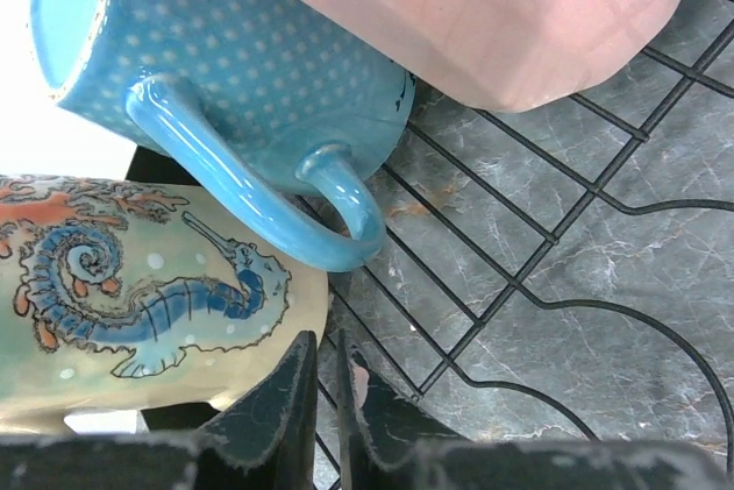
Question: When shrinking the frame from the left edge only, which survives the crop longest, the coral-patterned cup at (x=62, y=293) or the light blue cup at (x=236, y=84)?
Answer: the light blue cup

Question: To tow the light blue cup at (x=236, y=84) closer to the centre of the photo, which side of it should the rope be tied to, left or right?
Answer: right

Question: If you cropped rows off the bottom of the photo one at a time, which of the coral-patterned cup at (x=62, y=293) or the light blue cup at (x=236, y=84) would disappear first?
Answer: the coral-patterned cup

